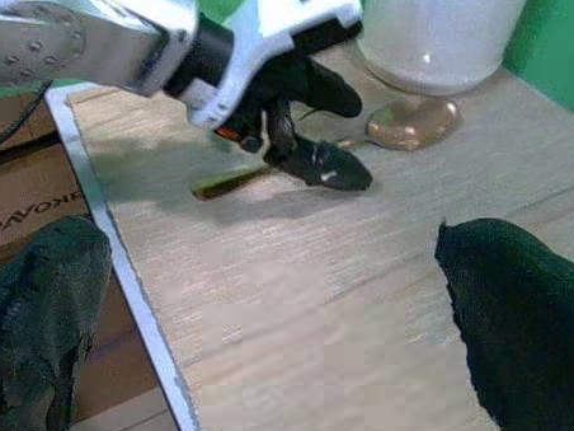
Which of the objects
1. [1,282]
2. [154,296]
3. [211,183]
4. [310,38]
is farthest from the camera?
[211,183]

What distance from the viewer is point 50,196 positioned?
0.550 m

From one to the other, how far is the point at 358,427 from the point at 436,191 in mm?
170

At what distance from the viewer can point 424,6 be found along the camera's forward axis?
36.8 cm

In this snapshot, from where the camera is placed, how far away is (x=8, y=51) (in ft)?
0.674

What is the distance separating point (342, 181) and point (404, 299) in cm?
8.4

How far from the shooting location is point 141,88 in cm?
26.7

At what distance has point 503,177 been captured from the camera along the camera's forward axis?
0.371 meters

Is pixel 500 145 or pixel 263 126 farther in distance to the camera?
pixel 500 145

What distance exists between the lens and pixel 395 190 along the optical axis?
35.5cm

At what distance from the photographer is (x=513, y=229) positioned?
0.291 feet

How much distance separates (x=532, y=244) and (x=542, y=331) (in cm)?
1.5

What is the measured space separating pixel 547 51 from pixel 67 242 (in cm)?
43.0

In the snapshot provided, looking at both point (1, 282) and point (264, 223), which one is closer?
point (1, 282)

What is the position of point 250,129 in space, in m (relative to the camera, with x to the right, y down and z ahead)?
(-0.023, -0.053, 0.313)

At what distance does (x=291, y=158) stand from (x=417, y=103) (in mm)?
141

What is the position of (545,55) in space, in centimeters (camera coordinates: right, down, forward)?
(20.2, -12.6, 41.8)

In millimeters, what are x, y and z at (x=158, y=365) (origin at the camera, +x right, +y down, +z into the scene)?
(-67, 77, 264)

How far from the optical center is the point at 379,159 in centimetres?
37.3

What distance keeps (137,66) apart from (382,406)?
0.682 ft

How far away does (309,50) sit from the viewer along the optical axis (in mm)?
258

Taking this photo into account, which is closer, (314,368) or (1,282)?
(1,282)

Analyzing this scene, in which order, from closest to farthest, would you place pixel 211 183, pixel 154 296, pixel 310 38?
1. pixel 310 38
2. pixel 154 296
3. pixel 211 183
